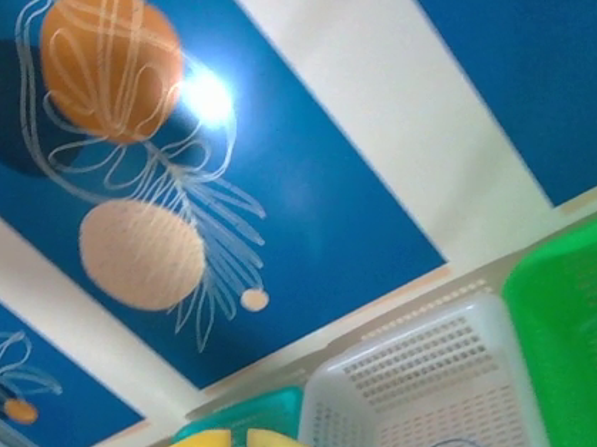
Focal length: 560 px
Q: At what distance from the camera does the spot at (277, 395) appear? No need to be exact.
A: ~73 cm
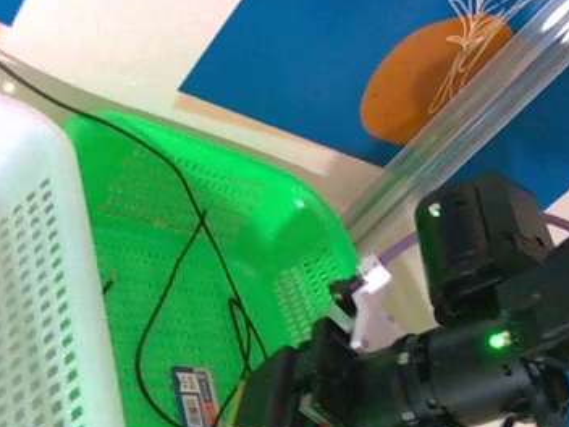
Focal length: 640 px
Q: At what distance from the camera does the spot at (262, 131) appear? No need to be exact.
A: ~58 cm
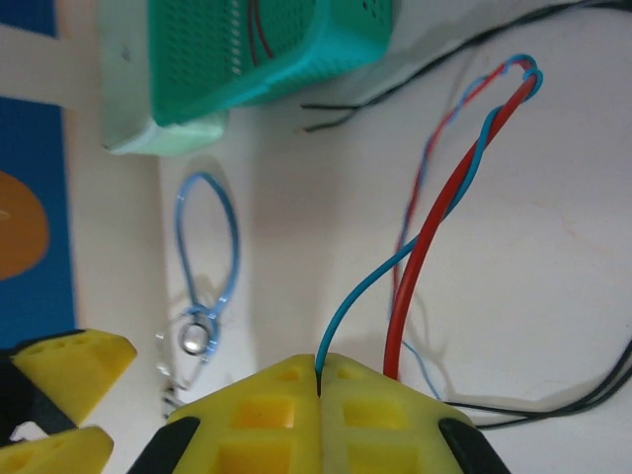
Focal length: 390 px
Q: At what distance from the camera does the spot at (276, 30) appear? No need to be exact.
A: ~40 cm
